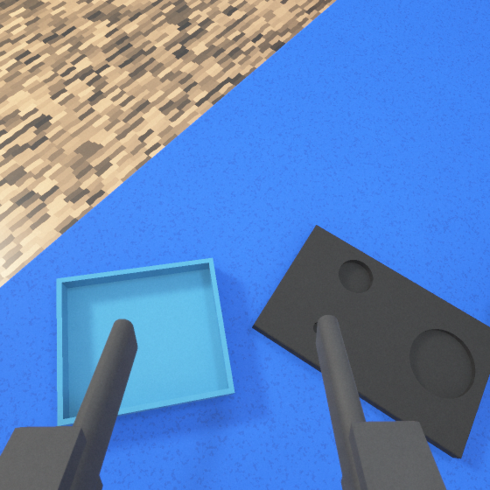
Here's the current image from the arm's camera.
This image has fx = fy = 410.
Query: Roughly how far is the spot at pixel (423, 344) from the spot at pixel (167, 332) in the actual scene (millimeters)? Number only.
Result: 148
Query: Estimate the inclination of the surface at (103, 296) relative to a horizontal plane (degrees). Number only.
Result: 0
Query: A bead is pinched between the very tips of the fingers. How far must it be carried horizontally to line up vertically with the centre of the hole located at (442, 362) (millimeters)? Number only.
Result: 127
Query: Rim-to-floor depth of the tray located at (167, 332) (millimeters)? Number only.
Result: 11
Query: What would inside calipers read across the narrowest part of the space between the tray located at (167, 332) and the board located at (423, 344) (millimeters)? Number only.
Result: 17
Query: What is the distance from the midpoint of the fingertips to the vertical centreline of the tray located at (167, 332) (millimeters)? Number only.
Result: 43
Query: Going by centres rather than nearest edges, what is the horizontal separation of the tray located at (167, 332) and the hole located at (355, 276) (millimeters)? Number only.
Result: 129
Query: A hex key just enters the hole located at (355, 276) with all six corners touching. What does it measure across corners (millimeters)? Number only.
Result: 21
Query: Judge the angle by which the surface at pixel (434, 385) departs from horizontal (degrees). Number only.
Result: 0
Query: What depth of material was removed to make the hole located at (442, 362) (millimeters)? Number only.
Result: 3
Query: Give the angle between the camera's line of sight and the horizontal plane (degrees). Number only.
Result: 66
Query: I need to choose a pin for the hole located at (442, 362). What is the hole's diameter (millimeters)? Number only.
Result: 38
